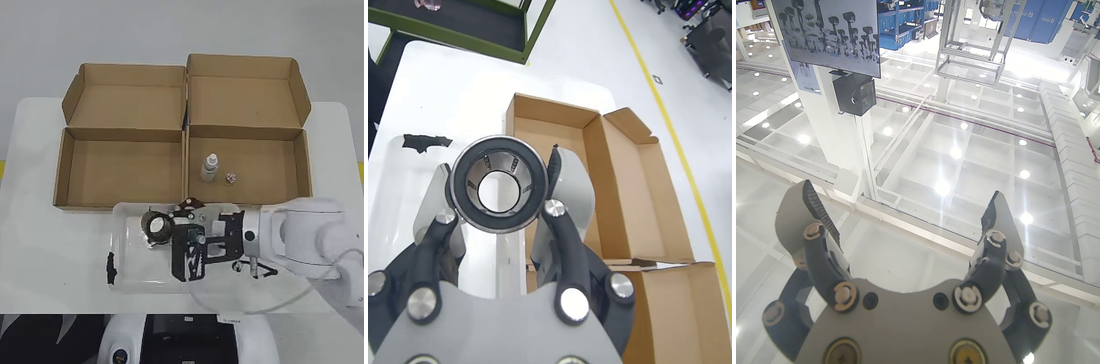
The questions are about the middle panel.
Input: Tell me how far into the scene point (379, 238) sits, measured from the camera. In m, please.
Output: 0.27 m, roughly.
Input: What is the depth value of point (608, 0)? In m, please.
Output: Roughly 2.56 m.
Input: How far off is the bearing at (460, 189) from whoever took this picture? In m, please.
Output: Maybe 0.10 m.
